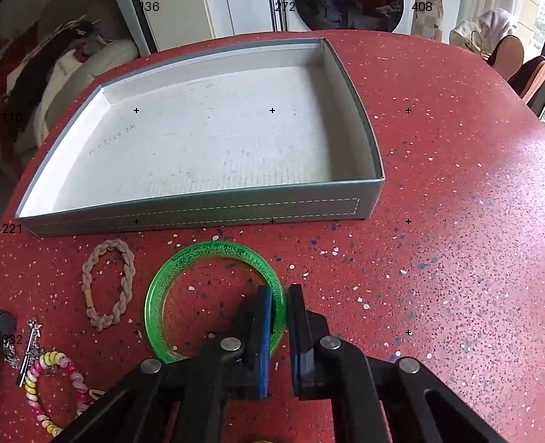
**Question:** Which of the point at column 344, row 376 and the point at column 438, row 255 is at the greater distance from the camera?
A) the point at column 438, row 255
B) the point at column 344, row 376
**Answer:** A

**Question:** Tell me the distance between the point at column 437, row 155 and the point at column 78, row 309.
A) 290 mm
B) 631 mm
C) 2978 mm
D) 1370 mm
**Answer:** A

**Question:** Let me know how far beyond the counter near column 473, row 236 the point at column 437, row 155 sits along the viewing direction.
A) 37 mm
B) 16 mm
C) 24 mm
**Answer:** A

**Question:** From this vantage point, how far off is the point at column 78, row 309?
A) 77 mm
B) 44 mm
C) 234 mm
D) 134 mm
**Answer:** D

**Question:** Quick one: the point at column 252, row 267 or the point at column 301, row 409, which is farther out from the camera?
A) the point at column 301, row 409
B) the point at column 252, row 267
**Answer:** B

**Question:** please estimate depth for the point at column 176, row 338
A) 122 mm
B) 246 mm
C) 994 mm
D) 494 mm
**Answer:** A

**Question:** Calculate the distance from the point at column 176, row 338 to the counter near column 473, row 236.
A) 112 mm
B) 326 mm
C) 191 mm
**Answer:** C

